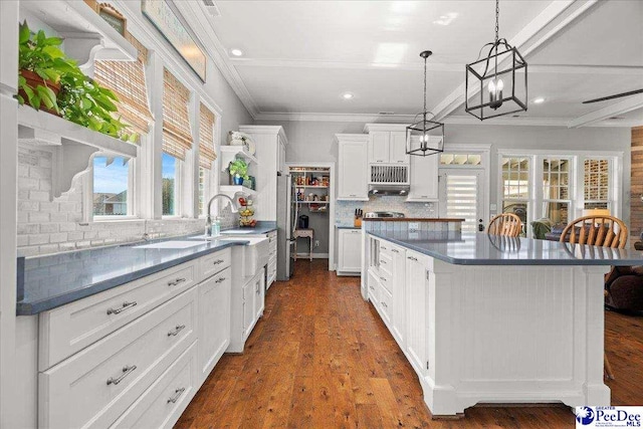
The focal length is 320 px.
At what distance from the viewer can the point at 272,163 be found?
202 inches

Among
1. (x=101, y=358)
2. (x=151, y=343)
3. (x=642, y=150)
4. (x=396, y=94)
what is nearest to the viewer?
(x=101, y=358)

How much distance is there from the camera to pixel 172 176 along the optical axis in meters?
3.10

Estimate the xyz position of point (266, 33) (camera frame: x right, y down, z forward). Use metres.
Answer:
(-0.62, -2.04, 3.59)

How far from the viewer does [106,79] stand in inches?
77.9

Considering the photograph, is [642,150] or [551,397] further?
[642,150]

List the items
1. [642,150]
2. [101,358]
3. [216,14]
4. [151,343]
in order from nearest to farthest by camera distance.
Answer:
[101,358], [151,343], [216,14], [642,150]

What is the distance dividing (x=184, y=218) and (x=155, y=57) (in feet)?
4.75

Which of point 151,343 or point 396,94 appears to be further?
point 396,94

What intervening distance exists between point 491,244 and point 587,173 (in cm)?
646

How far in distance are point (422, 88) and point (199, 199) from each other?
149 inches

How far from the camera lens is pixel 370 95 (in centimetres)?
539

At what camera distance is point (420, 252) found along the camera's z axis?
195cm

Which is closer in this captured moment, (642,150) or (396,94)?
(396,94)

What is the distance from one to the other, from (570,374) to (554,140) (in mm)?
6497

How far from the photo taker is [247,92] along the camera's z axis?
17.4 feet

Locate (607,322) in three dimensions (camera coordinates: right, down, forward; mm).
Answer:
(2947, 1108, 3277)

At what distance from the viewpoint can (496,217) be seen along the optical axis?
3498 millimetres

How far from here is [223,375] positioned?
87.0 inches

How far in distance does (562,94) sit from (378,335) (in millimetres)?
5207

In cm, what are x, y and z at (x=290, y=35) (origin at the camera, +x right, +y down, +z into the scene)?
(-35, -204, 363)

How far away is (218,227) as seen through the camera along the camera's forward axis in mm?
2943

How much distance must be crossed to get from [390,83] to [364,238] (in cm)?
246
